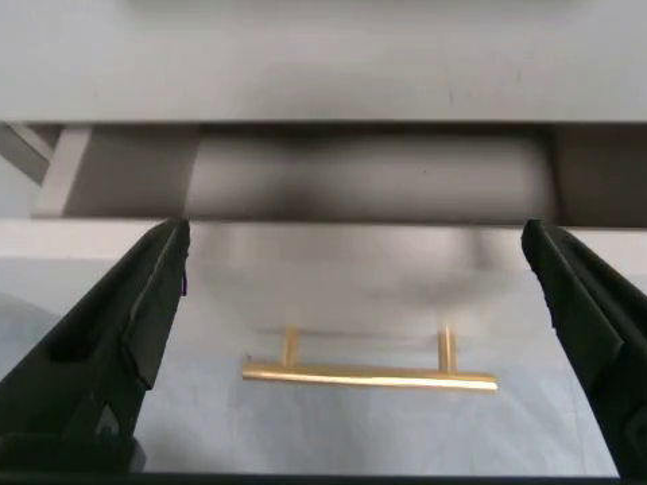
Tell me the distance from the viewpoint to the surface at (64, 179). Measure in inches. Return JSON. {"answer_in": 9.5}
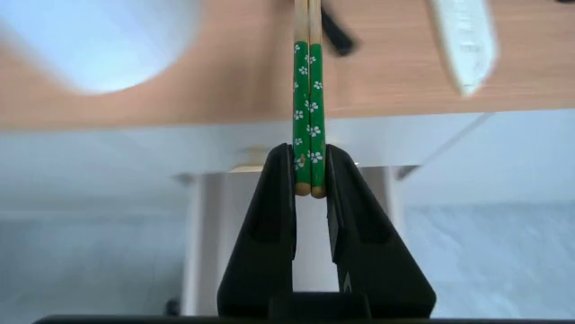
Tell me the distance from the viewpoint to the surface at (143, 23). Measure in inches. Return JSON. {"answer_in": 9.1}
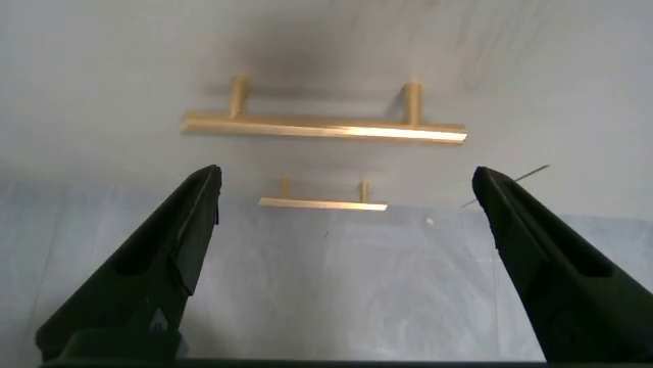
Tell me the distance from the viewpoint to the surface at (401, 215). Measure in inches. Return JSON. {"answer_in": 22.9}
